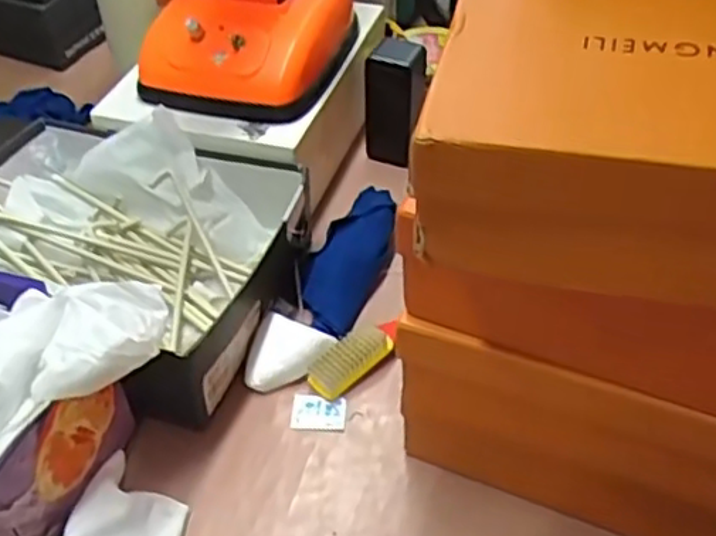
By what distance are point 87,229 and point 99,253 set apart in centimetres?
4.6

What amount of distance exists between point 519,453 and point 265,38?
17.95 inches

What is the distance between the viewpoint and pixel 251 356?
0.715 m

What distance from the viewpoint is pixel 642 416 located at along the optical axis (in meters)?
0.484

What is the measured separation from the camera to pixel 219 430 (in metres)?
0.673

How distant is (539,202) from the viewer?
36.5cm

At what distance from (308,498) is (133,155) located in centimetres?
37.7

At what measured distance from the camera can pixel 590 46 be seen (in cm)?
39.9

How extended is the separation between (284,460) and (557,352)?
0.269 metres

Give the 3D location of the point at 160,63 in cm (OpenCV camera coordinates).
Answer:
(-19.1, -19.9, 79.9)

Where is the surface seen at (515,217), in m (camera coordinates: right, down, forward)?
(0.072, -0.023, 0.374)

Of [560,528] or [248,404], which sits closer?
[560,528]

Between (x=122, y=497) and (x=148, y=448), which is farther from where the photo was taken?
(x=148, y=448)

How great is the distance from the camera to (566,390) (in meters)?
0.500

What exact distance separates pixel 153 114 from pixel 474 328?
43.2cm

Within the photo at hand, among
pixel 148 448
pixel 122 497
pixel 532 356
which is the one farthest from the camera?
pixel 148 448

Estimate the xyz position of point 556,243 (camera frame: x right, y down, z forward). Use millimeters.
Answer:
(91, -11, 379)

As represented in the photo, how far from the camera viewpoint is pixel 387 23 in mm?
957

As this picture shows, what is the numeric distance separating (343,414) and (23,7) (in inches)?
27.43

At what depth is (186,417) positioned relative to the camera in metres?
0.677

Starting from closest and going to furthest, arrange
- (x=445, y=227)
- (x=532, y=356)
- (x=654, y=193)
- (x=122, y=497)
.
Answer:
(x=654, y=193) → (x=445, y=227) → (x=532, y=356) → (x=122, y=497)

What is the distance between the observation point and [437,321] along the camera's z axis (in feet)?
1.713

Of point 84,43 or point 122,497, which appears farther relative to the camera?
point 84,43
